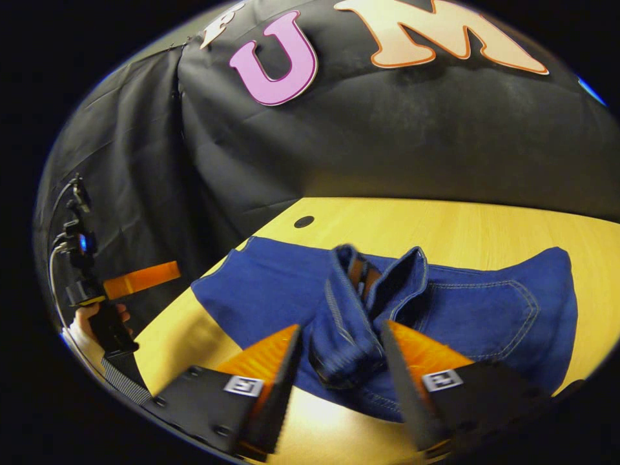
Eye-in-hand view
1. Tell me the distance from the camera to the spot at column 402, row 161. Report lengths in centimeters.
40.9cm
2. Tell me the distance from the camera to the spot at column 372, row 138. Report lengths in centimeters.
41.1cm
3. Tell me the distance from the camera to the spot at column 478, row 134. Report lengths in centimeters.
25.6cm
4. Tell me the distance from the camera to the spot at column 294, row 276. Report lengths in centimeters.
33.5cm
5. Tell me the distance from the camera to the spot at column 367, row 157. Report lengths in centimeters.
45.7cm
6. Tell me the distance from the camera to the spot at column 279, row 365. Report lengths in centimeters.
8.4cm
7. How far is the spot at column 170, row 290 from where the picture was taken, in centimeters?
73.7cm
